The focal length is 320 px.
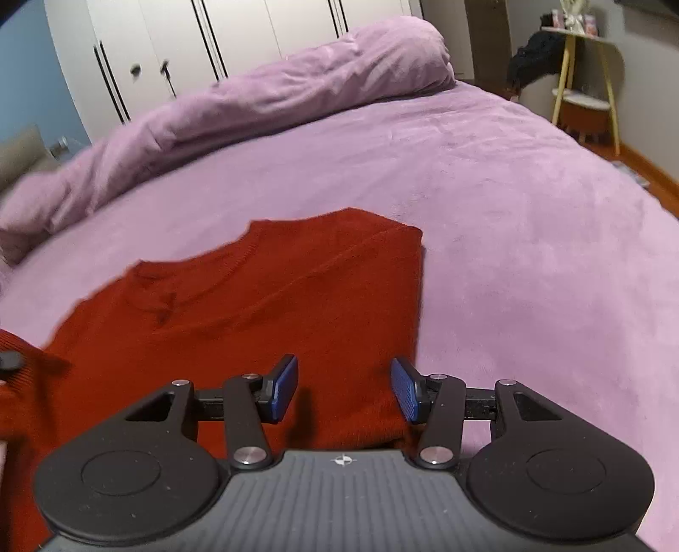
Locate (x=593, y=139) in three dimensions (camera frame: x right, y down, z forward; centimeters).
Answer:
(156.1, -92.7, 133.8)

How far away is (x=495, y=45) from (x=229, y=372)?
11.025ft

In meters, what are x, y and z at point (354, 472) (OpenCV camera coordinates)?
(0.002, 0.035, 0.052)

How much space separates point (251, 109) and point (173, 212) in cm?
30.9

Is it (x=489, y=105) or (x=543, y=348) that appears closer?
(x=543, y=348)

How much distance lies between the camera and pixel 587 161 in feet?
0.922

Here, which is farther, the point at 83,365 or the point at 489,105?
the point at 489,105

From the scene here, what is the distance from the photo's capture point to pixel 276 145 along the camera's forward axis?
535 millimetres

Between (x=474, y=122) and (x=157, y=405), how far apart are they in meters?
0.512

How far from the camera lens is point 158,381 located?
0.194 meters

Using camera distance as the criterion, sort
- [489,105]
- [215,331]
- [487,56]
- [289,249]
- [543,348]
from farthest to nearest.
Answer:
1. [487,56]
2. [489,105]
3. [289,249]
4. [215,331]
5. [543,348]

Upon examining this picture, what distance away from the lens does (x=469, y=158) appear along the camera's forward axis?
1.070ft

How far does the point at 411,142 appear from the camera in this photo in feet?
1.294

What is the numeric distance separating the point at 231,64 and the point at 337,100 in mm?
1481

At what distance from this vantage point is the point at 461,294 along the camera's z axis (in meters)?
0.199

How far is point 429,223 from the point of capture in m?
0.259

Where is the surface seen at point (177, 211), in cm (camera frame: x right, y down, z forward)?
(-26.3, -12.1, 44.1)

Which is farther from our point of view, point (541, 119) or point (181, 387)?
point (541, 119)

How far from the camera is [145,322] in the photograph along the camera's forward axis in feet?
0.823

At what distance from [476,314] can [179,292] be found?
0.253 meters

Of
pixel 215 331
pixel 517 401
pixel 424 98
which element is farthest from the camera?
pixel 424 98

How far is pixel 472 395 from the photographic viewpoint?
0.088 meters

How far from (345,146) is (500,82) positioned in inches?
115.50
